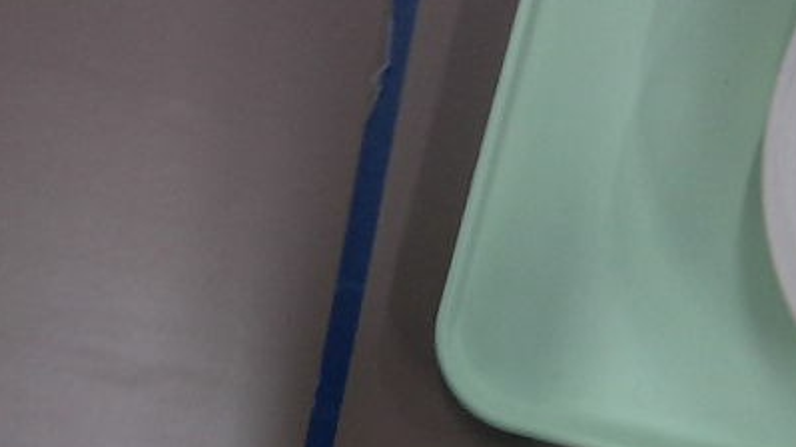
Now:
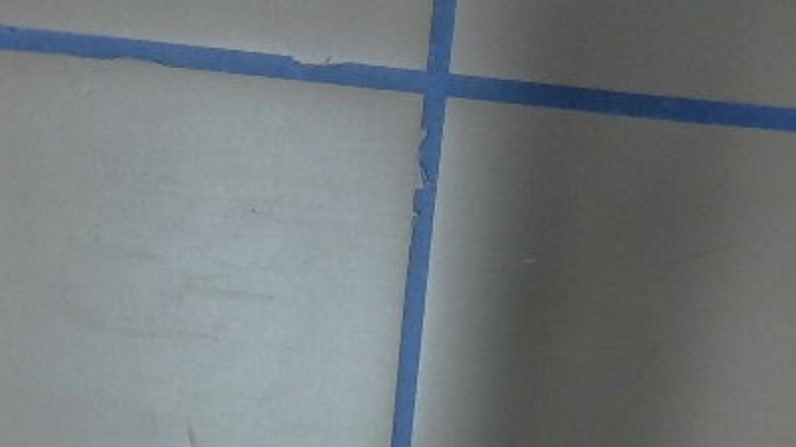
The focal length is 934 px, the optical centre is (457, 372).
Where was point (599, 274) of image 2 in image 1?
out of view
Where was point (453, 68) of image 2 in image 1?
out of view
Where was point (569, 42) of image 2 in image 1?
out of view
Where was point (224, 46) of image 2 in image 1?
out of view
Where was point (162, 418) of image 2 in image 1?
out of view
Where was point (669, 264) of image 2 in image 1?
out of view
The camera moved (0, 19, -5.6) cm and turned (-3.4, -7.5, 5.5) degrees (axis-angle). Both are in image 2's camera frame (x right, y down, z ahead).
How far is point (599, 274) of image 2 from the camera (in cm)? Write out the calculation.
In image 1: out of view, so can't triangulate
Depth ≈ 42.9 cm
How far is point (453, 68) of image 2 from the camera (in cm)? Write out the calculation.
In image 1: out of view, so can't triangulate
Depth ≈ 40.4 cm
